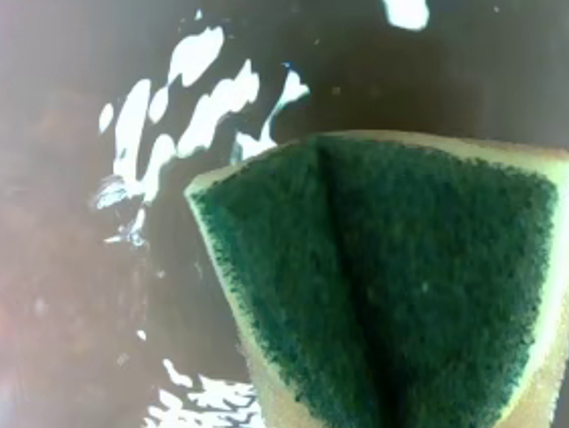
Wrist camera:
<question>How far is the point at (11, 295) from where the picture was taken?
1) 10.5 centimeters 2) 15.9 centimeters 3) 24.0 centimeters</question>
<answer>2)</answer>
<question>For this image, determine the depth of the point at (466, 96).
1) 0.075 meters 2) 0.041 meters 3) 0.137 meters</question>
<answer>3)</answer>
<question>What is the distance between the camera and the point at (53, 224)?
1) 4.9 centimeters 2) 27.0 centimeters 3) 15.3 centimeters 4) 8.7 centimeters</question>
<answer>3)</answer>
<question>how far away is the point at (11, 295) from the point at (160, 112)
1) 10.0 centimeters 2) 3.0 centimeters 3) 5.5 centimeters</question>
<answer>3)</answer>
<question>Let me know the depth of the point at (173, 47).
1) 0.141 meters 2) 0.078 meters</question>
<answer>1)</answer>
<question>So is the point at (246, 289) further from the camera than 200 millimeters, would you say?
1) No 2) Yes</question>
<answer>1)</answer>
